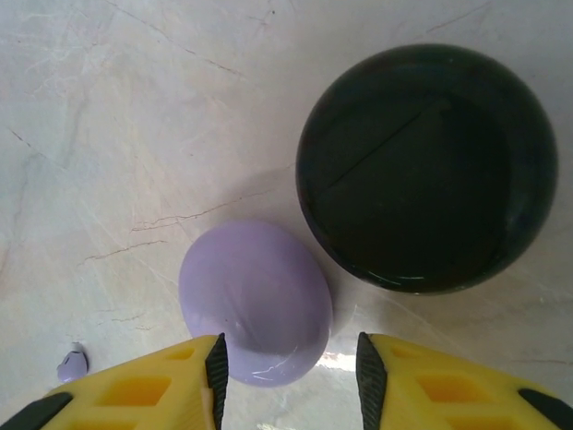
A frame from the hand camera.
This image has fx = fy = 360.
Q1. Please tell me the depth of the closed lavender charging case at pixel (x=256, y=301) as seen from the camera. I need it in mm. A rough figure will do. Reply in plain English.
A1. The closed lavender charging case at pixel (x=256, y=301) sits about 97 millimetres away.

Q2. distance from camera to pixel (x=323, y=383)? I need it in mm. A rough figure will do. Reply in plain English.
A2. Close to 114 millimetres.

Q3. Say which is nearer to the lens: pixel (x=180, y=113) or pixel (x=562, y=199). Reply in plain English.
A3. Pixel (x=562, y=199) sits closer.

Q4. Depth to pixel (x=303, y=33), please. I need it in mm. A rough figure will do. Reply in plain English.
A4. Somewhere near 91 millimetres.

Q5. Work out how far pixel (x=457, y=389) is from the camera's viewpoint. I need it in mm. A rough figure will do. Reply in plain English.
A5. Maybe 69 millimetres.

Q6. Estimate depth: pixel (x=169, y=100). I need it in mm. A rough figure will do. Reply in plain English.
A6. Approximately 121 millimetres.

